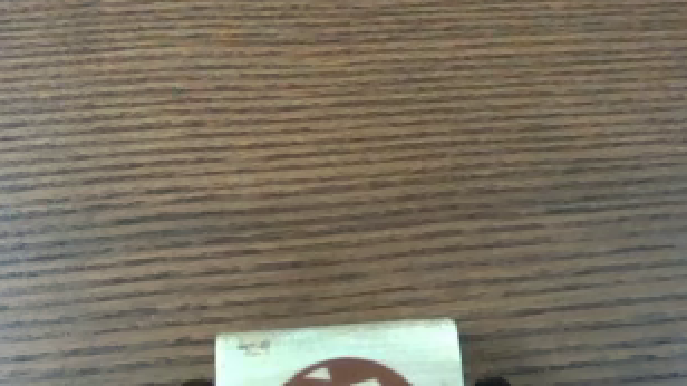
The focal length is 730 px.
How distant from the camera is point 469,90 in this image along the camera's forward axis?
0.132 metres

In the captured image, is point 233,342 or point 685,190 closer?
point 233,342

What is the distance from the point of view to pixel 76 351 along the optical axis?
11.7cm

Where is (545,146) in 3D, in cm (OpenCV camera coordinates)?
(3.7, -0.9, 13.1)

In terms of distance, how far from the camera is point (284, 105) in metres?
0.129

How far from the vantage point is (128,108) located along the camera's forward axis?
0.127 meters

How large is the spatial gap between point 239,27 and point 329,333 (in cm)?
6.5

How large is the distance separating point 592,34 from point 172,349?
95mm

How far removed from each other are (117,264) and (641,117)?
3.83 inches

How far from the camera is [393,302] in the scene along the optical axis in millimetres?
122

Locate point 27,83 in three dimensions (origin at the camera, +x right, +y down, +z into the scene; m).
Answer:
(-0.055, -0.019, 0.127)

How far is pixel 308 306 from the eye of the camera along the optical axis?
0.397 ft

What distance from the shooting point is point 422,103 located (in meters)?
0.131

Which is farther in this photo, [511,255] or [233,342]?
[511,255]

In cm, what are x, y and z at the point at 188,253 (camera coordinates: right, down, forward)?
(-2.6, 1.0, 12.2)

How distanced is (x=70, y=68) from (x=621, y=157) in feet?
0.330

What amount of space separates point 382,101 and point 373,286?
3.3cm

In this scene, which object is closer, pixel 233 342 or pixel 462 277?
pixel 233 342

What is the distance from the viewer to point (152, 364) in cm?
11.7

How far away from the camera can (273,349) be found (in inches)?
3.53
